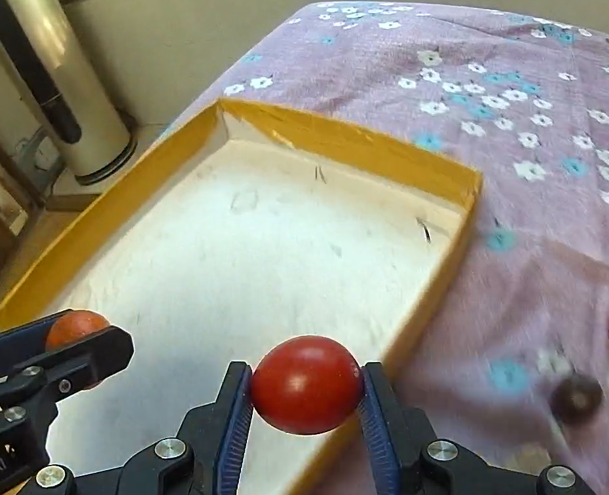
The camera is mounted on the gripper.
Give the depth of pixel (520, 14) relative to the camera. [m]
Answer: around 0.89 m
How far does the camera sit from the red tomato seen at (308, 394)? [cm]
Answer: around 10 cm
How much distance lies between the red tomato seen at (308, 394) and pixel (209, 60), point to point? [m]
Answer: around 1.65 m
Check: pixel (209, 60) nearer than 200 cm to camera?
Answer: yes
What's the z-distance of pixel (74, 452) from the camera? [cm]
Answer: around 19 cm
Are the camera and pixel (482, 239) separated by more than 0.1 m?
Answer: yes
